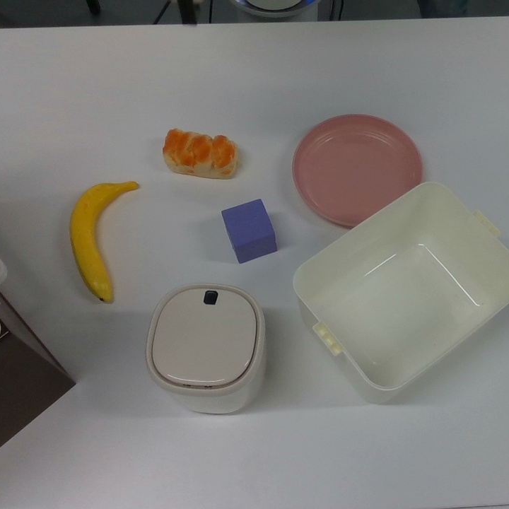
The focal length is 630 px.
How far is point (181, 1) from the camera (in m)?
0.613
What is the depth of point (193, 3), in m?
0.619
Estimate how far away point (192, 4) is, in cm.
62.0
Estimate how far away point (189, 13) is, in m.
0.623
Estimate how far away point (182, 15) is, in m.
0.627
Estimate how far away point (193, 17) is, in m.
0.628
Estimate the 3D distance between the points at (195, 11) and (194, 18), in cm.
0.7
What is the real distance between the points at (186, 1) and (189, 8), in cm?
0.8
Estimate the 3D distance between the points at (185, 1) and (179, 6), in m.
0.009
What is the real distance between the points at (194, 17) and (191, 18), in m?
0.004
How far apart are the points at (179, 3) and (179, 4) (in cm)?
0.1
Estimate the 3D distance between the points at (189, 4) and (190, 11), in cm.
0.8
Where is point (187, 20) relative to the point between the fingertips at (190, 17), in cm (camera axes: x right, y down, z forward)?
-0.2, 0.6, -0.5
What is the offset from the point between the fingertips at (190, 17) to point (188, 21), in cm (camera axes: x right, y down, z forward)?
-0.1, 0.6, -0.5
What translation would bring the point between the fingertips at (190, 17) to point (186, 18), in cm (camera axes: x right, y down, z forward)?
-0.1, 0.4, -1.0
